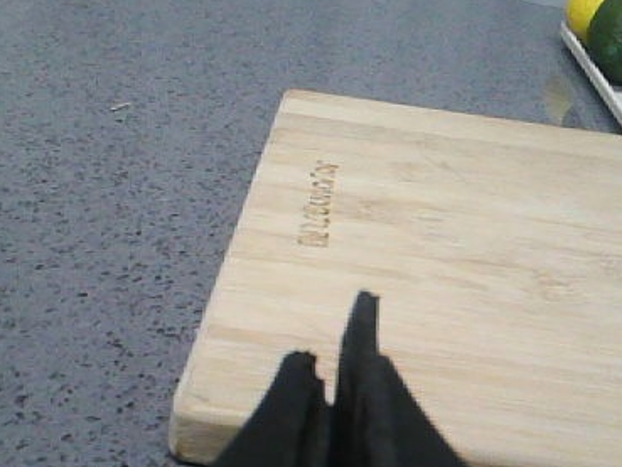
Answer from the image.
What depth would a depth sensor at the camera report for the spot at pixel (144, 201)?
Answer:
12.6 inches.
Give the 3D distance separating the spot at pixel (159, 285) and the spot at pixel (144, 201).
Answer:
2.4 inches.
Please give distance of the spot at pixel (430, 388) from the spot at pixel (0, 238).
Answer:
6.2 inches.
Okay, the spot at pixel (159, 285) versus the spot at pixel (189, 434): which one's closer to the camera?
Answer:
The spot at pixel (189, 434).
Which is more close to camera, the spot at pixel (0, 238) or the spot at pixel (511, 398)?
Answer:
The spot at pixel (511, 398).
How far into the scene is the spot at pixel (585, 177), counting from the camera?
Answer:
13.7 inches.
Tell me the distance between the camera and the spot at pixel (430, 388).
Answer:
8.4 inches.
